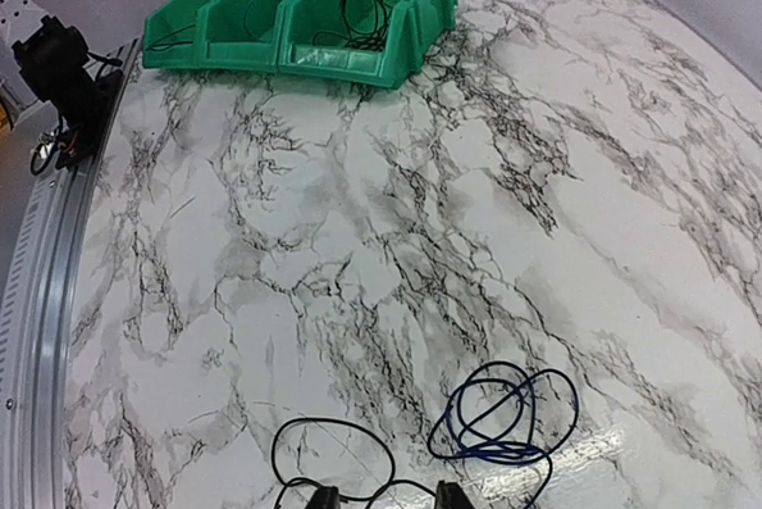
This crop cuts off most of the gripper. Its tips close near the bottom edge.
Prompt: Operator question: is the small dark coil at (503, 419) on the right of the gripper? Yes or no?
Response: Yes.

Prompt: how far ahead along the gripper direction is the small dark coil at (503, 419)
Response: Something like 10.8 centimetres.

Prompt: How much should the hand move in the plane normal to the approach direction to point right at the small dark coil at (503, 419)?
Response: Go 6.4 centimetres to the right and 7.8 centimetres down.

